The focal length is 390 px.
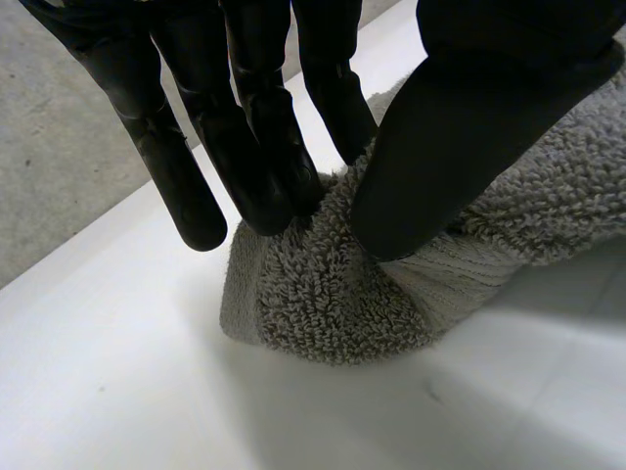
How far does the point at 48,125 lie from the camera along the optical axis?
0.46 meters

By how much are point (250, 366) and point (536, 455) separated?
10.0 centimetres

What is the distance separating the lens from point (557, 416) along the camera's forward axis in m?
0.09

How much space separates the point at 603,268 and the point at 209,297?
17.3cm

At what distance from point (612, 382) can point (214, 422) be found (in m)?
0.12

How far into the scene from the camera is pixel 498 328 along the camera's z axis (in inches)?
4.52

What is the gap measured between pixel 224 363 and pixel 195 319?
4.5cm

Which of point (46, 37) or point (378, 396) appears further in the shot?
point (46, 37)

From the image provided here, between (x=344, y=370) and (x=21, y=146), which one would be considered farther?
(x=21, y=146)

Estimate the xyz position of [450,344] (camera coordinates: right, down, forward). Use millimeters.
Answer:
(42, 33, 118)

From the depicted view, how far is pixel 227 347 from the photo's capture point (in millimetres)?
168

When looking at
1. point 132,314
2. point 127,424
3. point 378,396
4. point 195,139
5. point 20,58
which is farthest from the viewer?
point 195,139

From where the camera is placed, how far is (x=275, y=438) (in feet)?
0.40

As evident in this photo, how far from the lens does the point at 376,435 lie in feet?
0.35

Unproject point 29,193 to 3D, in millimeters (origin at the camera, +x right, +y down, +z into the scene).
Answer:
(-349, -55, 468)

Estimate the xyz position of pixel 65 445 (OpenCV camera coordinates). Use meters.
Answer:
(-0.111, 0.093, 0.170)

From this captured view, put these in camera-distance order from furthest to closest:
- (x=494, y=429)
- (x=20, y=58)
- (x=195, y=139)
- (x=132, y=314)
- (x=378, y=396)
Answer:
(x=195, y=139)
(x=20, y=58)
(x=132, y=314)
(x=378, y=396)
(x=494, y=429)

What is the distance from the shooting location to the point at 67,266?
15.55 inches

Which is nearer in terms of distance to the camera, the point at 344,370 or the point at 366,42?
the point at 344,370

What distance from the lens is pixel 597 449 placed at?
83 millimetres

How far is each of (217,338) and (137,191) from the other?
410 mm

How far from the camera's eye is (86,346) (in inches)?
9.17
